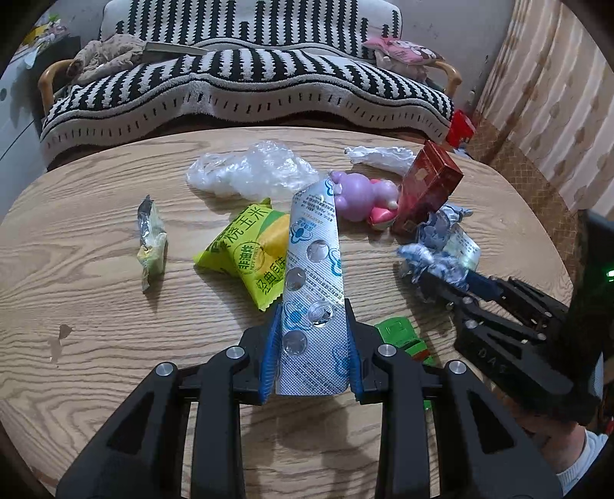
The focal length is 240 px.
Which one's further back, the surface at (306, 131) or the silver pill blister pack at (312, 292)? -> The surface at (306, 131) is more distant.
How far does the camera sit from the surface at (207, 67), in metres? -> 0.473 m from the camera.
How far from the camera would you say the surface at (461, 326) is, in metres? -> Its depth is about 0.110 m.
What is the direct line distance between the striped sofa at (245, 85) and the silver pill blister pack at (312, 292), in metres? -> It comes to 0.655 m.
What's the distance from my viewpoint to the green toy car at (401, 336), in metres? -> Approximately 0.156 m.
